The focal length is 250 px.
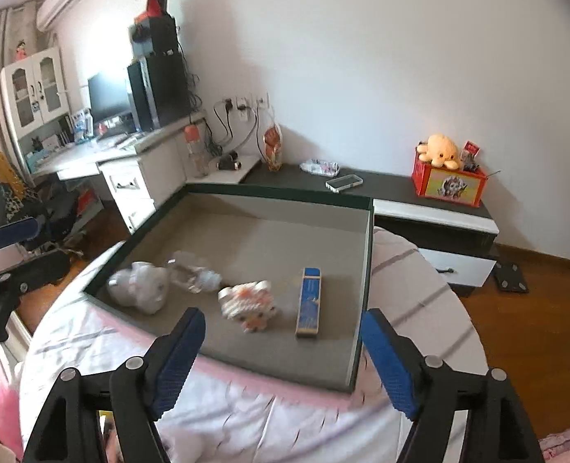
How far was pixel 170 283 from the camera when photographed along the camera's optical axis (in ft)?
0.906

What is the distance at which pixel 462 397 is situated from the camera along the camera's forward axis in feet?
0.172

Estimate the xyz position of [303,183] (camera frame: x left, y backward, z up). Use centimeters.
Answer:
(-8.4, -111.7, 21.3)

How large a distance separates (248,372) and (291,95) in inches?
47.37

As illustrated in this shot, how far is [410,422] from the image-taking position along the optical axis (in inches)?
5.54

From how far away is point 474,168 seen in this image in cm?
89.9

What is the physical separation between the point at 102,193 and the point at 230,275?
2.381 m

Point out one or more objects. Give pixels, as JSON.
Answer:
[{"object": "shallow tray", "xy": [363, 294]}]

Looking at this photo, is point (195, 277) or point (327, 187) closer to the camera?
point (195, 277)

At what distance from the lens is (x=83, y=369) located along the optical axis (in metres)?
0.182

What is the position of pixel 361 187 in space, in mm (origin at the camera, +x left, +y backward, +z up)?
(-338, -1073, 198)

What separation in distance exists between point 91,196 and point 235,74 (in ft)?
5.957

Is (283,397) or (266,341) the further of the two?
(266,341)

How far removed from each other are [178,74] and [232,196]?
1074mm

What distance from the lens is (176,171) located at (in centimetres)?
111.0

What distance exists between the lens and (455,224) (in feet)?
2.741

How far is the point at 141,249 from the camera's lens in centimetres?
29.2
